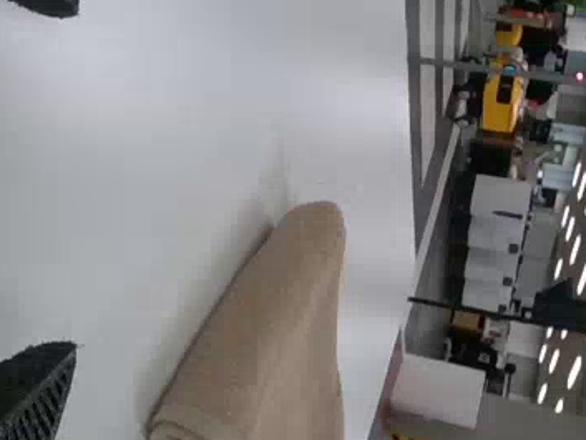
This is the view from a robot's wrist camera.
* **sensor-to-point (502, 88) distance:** 720.9 cm
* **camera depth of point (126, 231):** 28.3 cm
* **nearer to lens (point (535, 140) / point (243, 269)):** point (243, 269)
